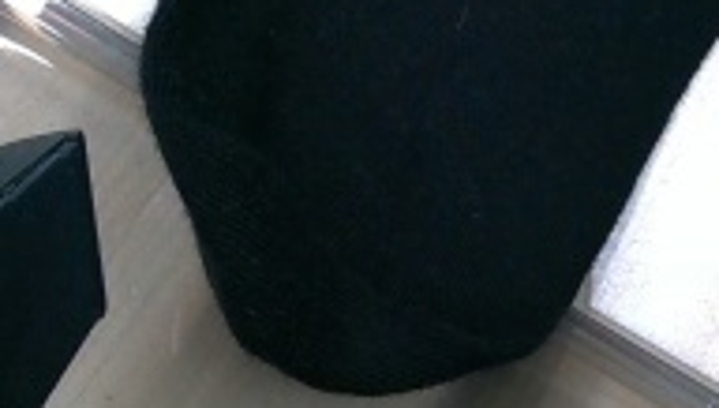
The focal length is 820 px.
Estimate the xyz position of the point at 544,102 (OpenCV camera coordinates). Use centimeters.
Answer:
(3.3, -1.8, 14.0)

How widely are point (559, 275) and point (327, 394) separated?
1.67 inches

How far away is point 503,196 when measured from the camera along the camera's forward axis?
0.136 m

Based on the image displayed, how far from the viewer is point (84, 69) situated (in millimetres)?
133

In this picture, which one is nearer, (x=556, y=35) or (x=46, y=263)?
(x=46, y=263)

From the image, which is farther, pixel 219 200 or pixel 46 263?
pixel 219 200

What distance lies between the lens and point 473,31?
141 millimetres

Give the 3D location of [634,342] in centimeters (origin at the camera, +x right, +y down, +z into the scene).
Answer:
(4.7, 2.3, 13.5)

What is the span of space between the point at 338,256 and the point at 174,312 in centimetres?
2.6

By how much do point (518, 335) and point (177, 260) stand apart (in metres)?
0.055

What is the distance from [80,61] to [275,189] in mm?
37

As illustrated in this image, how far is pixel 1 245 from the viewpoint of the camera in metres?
0.076

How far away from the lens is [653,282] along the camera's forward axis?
0.451 feet

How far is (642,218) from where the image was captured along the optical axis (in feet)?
0.457

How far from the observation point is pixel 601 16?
0.144m

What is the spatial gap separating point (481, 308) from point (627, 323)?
2.6cm

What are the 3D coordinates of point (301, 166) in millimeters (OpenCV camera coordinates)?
(-9, -6, 133)

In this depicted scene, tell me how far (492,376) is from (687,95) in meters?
0.063

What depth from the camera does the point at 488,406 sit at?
0.131 meters

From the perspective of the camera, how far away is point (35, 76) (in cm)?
13.2

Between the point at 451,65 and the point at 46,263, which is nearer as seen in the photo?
the point at 46,263
